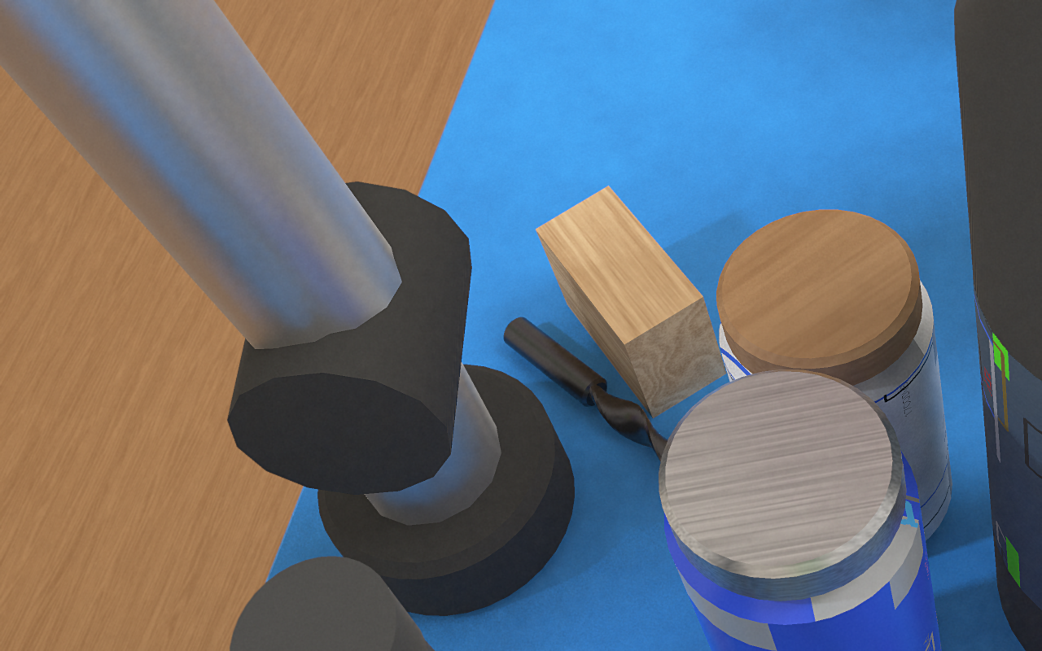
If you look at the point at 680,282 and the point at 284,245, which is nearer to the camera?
the point at 284,245

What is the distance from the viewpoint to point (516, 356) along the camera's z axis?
1.889 feet

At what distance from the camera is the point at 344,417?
0.430 metres

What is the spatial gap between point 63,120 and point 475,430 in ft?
0.590

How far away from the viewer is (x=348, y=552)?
503mm

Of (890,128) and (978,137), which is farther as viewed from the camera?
(890,128)

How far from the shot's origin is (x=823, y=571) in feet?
1.074

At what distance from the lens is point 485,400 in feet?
1.714

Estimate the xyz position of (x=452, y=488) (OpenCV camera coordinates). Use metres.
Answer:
(-0.022, 0.053, 0.487)

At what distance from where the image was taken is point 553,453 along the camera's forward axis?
19.90 inches

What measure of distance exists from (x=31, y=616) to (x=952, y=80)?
4.459ft

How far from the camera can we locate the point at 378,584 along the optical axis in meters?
0.254

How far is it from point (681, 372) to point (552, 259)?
2.55 inches

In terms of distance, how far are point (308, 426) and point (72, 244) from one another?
1.694 meters

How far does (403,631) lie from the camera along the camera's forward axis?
9.91 inches

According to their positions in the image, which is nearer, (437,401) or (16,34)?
(16,34)

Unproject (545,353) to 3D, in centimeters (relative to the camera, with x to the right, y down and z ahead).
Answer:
(0.9, 1.0, 55.7)
